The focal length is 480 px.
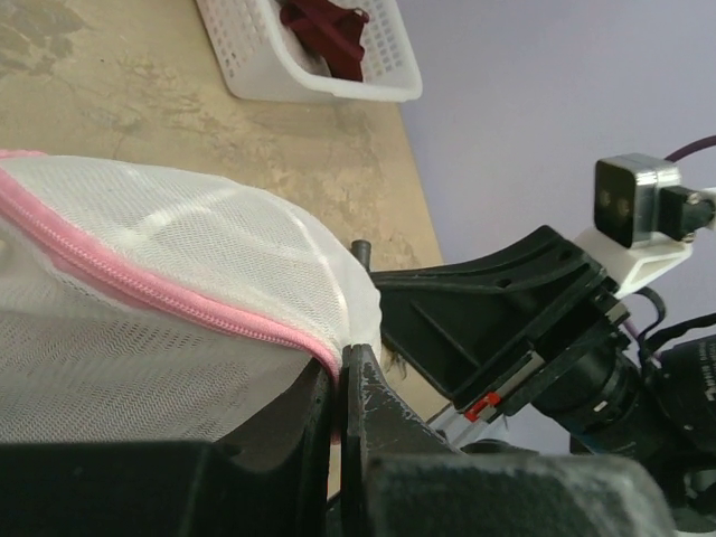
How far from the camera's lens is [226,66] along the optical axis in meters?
0.460

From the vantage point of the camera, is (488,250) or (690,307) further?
(488,250)

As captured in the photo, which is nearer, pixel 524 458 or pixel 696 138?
pixel 524 458

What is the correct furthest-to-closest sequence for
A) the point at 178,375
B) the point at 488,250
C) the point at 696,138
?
1. the point at 488,250
2. the point at 696,138
3. the point at 178,375

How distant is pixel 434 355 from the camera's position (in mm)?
250

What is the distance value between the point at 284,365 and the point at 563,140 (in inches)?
25.08

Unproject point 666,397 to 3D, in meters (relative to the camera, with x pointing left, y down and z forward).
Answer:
(-0.163, 0.068, 0.246)

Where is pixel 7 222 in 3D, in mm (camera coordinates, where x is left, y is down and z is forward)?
(94, -12, 131)

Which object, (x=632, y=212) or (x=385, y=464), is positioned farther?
(x=632, y=212)

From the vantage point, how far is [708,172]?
568mm

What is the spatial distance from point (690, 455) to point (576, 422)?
2.87 inches

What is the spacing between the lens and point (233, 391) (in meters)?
0.145

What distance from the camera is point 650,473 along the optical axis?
27.2cm

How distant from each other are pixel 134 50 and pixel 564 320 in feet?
1.284

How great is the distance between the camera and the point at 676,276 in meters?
0.600

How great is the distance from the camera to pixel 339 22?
19.00 inches

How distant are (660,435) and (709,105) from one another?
1.598 feet

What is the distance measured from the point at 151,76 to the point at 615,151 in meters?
0.558

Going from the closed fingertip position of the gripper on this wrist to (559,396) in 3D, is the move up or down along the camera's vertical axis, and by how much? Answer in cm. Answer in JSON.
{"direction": "down", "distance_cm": 4.2}

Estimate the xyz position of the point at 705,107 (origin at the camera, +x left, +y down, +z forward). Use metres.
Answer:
(-0.420, -0.194, 0.564)

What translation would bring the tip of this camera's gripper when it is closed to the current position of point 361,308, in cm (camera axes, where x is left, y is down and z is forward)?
(-0.5, -1.4, 0.8)

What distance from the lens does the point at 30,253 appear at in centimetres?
13.1

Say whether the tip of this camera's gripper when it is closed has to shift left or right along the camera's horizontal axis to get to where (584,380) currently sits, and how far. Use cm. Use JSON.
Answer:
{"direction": "right", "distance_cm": 12.2}

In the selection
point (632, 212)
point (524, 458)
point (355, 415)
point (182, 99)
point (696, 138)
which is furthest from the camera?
point (696, 138)

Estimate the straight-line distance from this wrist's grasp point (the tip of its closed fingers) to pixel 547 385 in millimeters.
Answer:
131

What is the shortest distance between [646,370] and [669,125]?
466 mm

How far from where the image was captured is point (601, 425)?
261 mm
